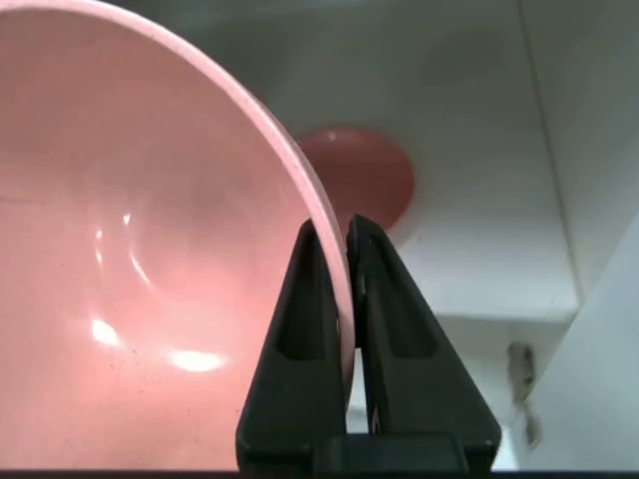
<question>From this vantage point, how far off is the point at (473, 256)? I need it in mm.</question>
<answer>approx. 356 millimetres</answer>
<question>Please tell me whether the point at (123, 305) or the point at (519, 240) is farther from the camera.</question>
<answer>the point at (519, 240)</answer>
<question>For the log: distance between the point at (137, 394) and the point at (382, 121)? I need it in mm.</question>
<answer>approx. 366 millimetres</answer>
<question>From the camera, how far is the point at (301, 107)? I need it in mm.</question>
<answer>approx. 485 millimetres</answer>
